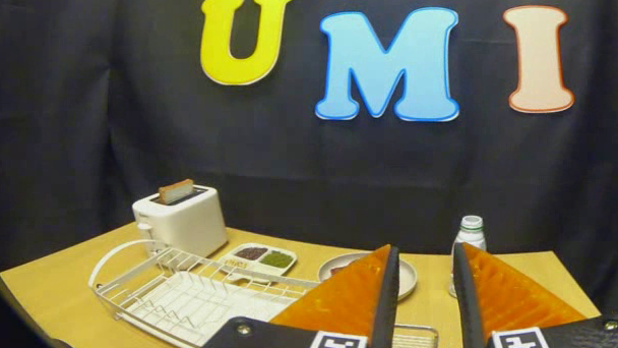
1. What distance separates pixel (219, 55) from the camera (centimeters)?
roughly 89.9cm
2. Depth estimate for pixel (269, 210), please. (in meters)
roughly 0.942m
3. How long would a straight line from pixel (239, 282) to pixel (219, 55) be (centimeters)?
roughly 68.1cm
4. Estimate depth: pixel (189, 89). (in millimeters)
roughly 953mm
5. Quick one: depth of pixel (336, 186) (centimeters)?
roughly 85.5cm
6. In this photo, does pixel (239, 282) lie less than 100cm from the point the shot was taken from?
yep
